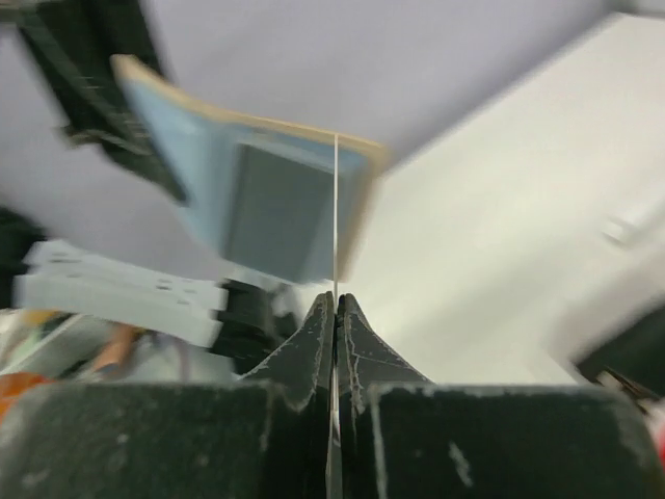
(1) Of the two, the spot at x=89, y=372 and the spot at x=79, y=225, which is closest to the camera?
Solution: Should be the spot at x=79, y=225.
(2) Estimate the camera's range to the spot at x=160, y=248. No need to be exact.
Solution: It's roughly 0.81 metres from the lens.
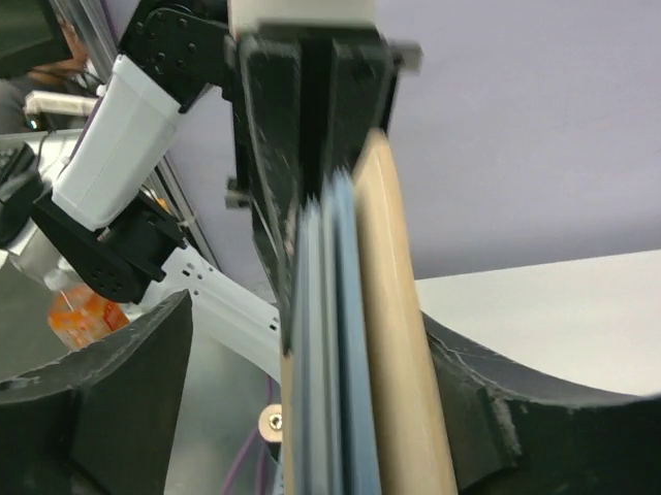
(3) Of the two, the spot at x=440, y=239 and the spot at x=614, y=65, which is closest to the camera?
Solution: Should be the spot at x=614, y=65.
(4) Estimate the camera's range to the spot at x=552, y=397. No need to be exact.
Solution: It's roughly 0.07 metres from the lens.
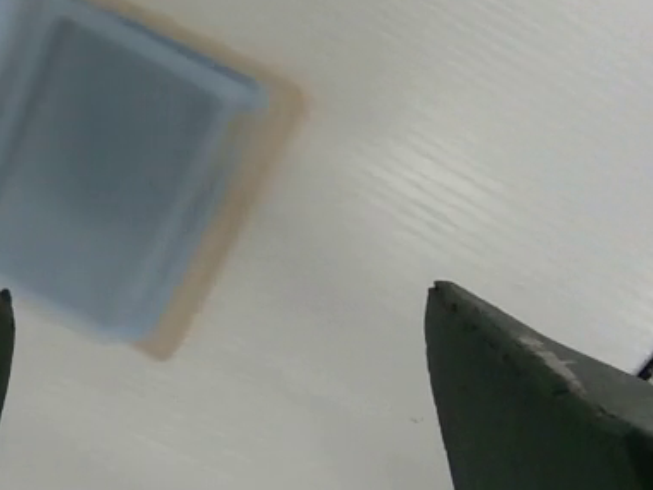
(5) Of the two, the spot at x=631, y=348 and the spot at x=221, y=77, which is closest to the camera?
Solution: Should be the spot at x=221, y=77.
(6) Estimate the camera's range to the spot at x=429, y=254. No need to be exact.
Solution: It's roughly 0.25 metres from the lens.
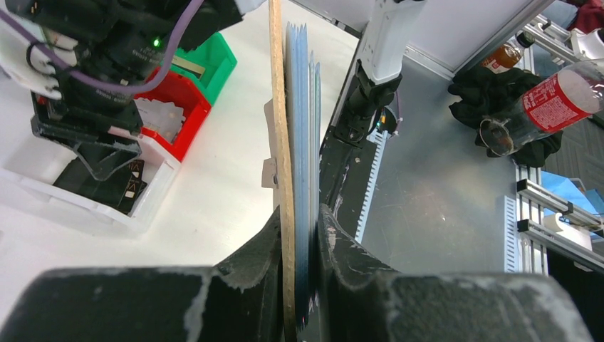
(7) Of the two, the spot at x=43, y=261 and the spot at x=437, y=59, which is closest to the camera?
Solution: Should be the spot at x=43, y=261.
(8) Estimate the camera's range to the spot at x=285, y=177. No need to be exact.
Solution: It's roughly 0.09 metres from the lens.
